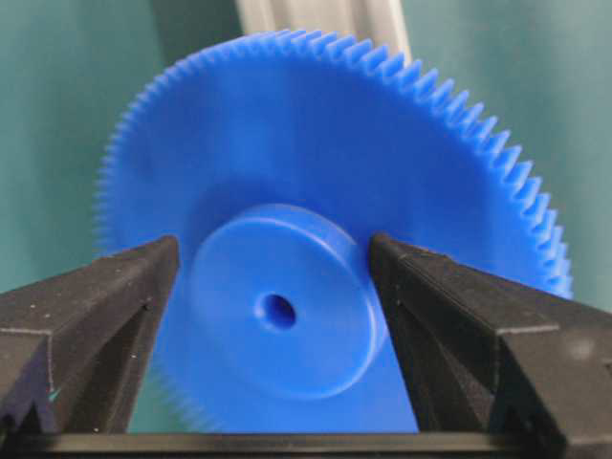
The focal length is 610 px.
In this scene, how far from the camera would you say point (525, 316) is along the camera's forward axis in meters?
0.099

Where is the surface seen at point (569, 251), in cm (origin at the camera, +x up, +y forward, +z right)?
(-1.1, 25.8, 11.7)

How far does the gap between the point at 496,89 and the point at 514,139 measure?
0.072 ft

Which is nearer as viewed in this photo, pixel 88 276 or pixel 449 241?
pixel 88 276

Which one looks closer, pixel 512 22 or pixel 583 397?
pixel 583 397

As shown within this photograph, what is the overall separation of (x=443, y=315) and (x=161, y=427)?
0.750 ft

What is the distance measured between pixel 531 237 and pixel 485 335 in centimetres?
7.2

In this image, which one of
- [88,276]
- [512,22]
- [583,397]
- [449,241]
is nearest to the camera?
[583,397]

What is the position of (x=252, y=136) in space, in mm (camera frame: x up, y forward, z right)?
(26, 175, -12)

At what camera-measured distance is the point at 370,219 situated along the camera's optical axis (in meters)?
0.171

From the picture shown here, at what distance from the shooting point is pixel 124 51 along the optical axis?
10.86 inches

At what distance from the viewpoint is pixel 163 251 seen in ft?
0.498

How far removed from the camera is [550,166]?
0.831ft

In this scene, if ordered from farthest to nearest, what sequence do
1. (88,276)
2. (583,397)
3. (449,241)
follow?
(449,241) > (88,276) > (583,397)

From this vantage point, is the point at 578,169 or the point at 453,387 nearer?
the point at 453,387

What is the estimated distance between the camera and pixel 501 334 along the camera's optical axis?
0.093 m

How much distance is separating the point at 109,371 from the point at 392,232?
8.3 centimetres

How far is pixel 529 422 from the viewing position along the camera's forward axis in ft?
0.280

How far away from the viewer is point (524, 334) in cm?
9.3

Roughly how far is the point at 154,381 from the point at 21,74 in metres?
0.161

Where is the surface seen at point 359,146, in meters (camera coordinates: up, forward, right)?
(0.022, 0.168, 0.018)

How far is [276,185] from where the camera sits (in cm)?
17.6

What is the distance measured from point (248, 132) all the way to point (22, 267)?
183mm
